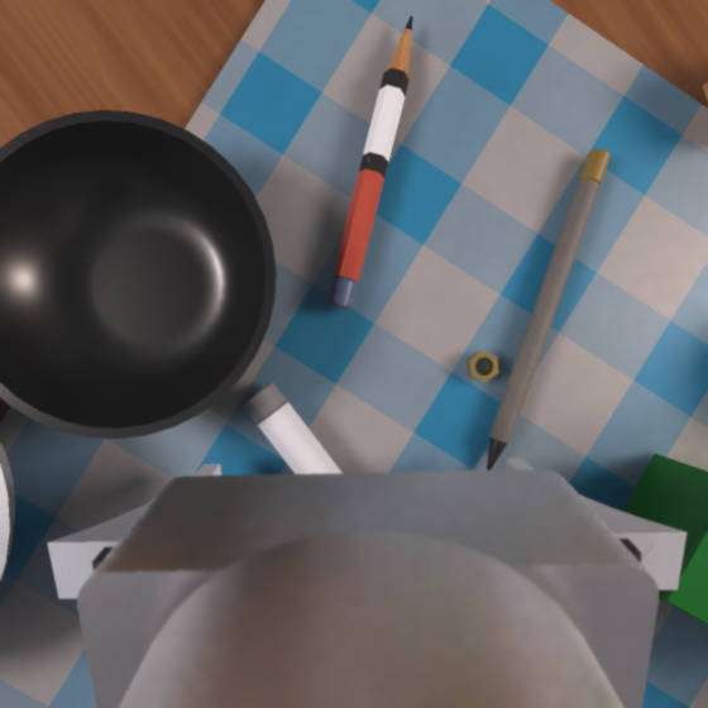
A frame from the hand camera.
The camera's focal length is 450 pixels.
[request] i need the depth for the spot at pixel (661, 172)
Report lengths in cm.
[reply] 16.2
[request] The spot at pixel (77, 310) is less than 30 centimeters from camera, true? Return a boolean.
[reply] True
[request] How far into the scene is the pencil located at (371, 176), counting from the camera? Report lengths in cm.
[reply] 15.0
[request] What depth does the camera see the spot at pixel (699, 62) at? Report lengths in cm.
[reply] 16.5
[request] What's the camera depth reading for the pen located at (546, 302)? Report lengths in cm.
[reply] 15.5
